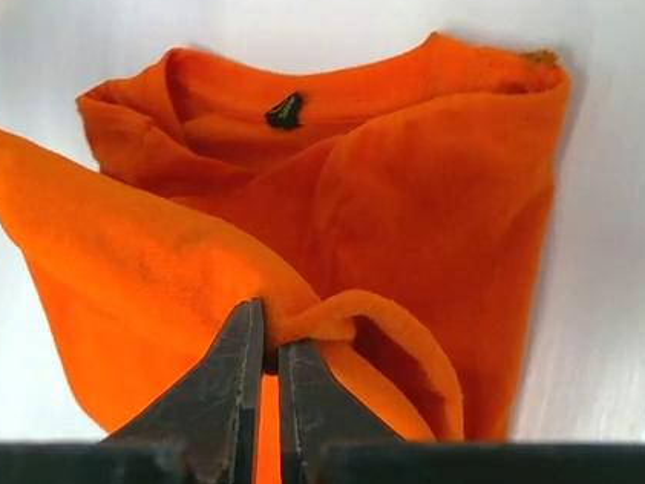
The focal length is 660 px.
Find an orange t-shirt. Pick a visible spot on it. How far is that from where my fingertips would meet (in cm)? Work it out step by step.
Where the fingertips would meet: at (273, 336), depth: about 14.9 cm
Orange t-shirt: at (334, 193), depth: about 25.2 cm
Ahead = object depth - fingertip depth = 25.2 - 14.9 = 10.3 cm
Right of the fingertips: about 2.1 cm
Down from the fingertips: about -4.2 cm
Straight-line distance = sqrt(ahead^2 + right^2 + down^2) = sqrt(10.3^2 + 2.1^2 + (-4.2)^2) = 11.3 cm
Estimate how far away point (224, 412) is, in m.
0.091
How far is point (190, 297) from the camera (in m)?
0.170
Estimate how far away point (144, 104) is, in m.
0.331
